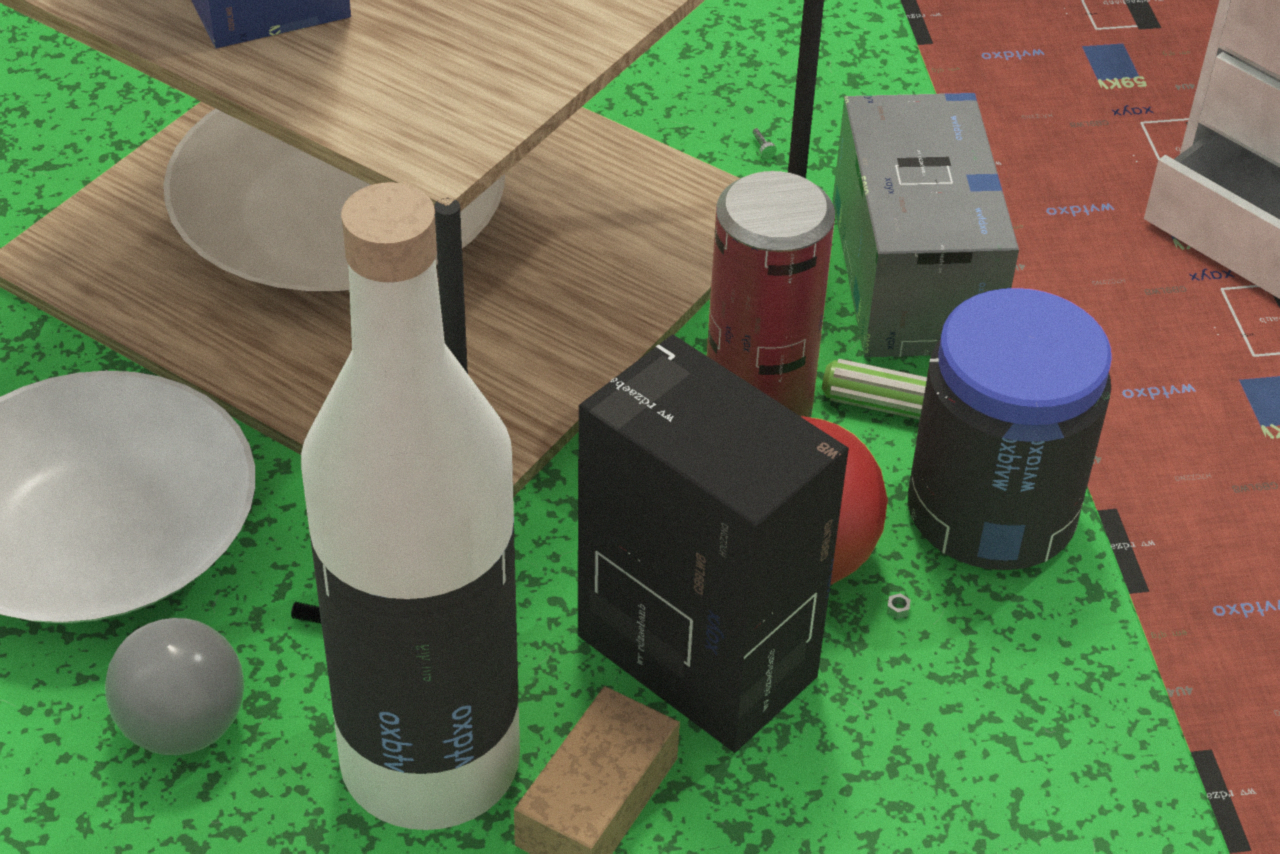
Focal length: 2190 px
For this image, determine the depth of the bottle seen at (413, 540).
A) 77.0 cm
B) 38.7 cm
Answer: A
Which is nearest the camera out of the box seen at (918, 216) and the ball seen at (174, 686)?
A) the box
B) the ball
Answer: B
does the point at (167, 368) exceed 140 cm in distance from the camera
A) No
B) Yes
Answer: A
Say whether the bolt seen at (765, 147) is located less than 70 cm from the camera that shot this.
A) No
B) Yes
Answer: A
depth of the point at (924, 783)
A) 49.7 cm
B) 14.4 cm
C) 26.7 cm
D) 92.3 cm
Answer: D
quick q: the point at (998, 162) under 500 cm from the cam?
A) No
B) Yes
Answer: B
